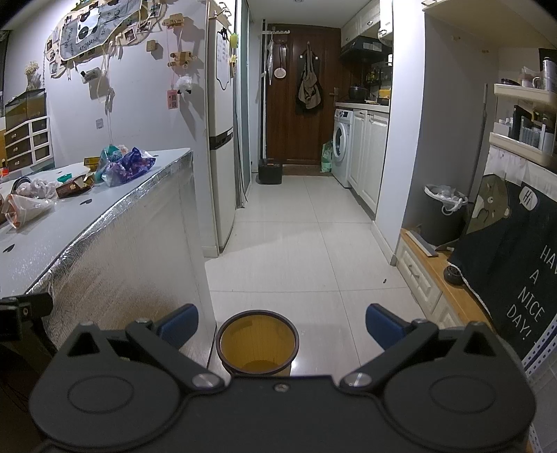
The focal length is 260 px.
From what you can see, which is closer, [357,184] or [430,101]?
[430,101]

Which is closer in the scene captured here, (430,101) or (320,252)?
(430,101)

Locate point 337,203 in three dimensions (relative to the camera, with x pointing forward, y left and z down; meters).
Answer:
(2.339, -0.486, -0.341)

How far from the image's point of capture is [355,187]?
7.789 feet

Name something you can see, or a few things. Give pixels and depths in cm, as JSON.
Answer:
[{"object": "bin", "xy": [258, 343], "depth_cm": 89.8}]

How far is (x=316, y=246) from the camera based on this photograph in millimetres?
1691

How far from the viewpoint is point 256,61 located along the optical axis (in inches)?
96.02

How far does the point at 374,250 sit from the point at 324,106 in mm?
2207

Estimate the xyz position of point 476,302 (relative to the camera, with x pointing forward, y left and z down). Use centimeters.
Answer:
(83.7, -79.8, 25.5)

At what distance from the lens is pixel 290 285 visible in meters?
1.359

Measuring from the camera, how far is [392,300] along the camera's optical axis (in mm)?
1247

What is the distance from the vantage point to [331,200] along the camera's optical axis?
240.6 centimetres

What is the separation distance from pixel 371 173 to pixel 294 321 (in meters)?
1.366

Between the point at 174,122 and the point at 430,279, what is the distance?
1.480m

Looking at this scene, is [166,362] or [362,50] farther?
[362,50]

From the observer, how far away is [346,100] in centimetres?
269.6

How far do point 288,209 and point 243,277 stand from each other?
0.951 m

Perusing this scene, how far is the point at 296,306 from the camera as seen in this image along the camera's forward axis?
1.224 m
